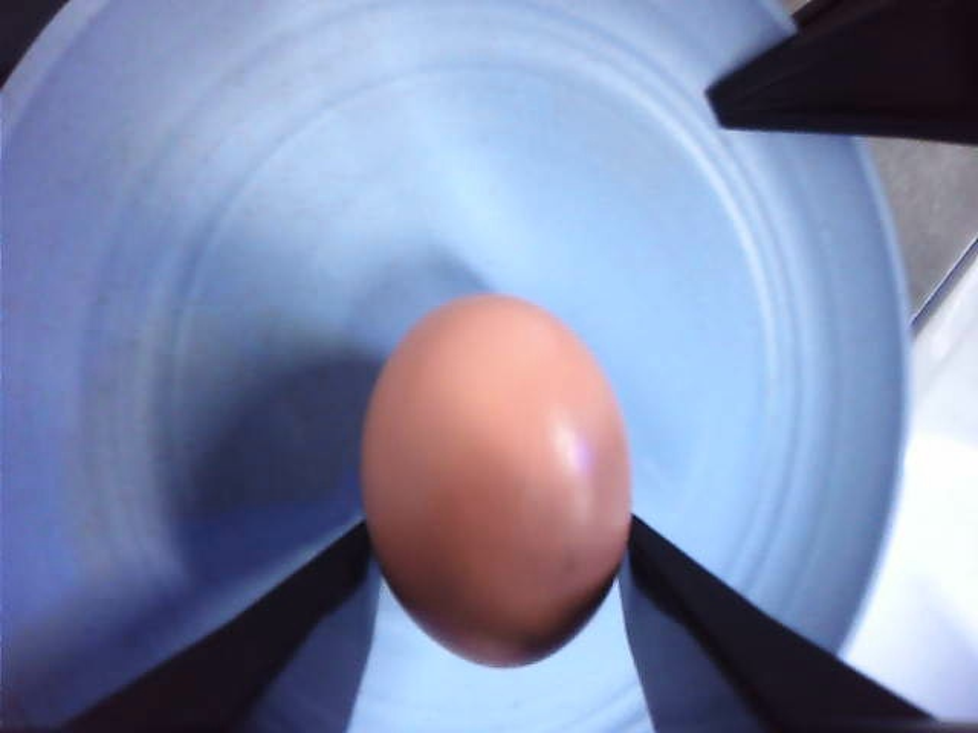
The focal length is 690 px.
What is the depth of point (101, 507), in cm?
11.9
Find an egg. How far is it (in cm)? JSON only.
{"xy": [494, 458], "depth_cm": 10.1}
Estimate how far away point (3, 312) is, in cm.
10.8
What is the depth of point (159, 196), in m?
0.12
